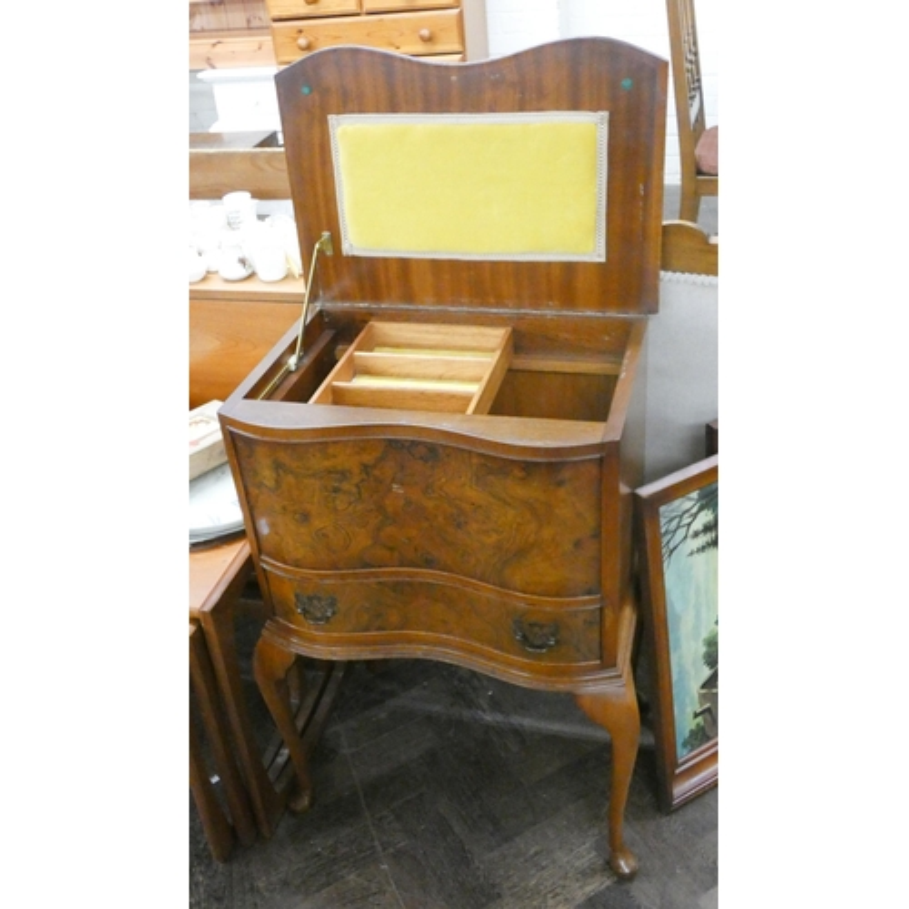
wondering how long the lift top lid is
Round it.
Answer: 0.5m
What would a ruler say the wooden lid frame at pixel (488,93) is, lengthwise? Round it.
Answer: 0.5m
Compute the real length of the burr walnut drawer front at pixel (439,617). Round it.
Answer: 0.4m
